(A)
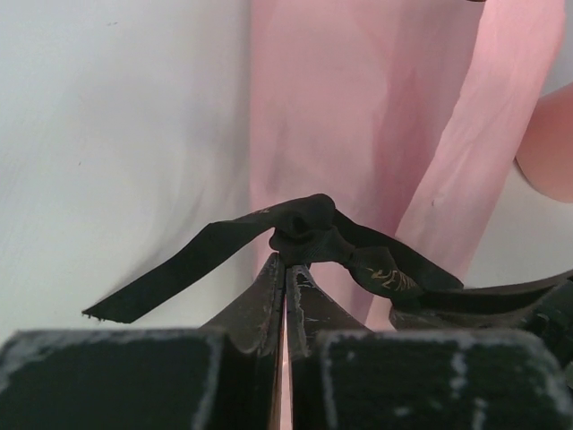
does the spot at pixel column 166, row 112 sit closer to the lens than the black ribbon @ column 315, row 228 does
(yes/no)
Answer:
no
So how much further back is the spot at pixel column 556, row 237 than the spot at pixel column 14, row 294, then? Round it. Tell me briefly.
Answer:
15 cm farther.
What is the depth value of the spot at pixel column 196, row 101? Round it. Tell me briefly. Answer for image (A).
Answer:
About 33 cm.
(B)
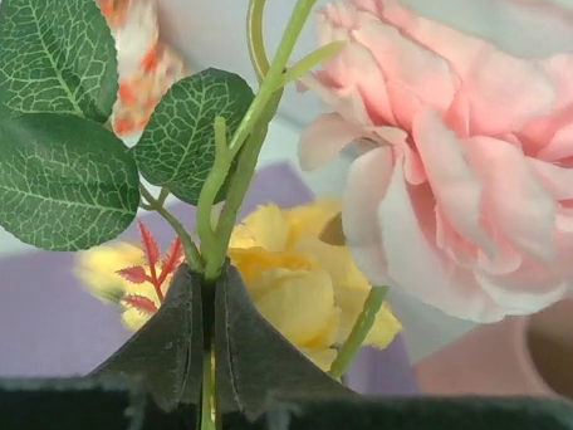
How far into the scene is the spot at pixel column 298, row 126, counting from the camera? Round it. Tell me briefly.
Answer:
79 cm or so.
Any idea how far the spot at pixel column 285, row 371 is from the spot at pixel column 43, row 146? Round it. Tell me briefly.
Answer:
Somewhere around 7 cm.
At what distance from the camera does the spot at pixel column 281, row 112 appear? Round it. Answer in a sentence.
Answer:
It's 79 cm away.
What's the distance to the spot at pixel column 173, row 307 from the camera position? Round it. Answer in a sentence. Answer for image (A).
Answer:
I'd estimate 29 cm.
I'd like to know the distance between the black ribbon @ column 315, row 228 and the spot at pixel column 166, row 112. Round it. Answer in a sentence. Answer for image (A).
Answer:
They're about 22 cm apart.
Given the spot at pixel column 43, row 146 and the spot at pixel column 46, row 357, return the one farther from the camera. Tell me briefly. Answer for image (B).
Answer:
the spot at pixel column 46, row 357
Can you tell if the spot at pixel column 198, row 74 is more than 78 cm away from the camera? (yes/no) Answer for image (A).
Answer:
no
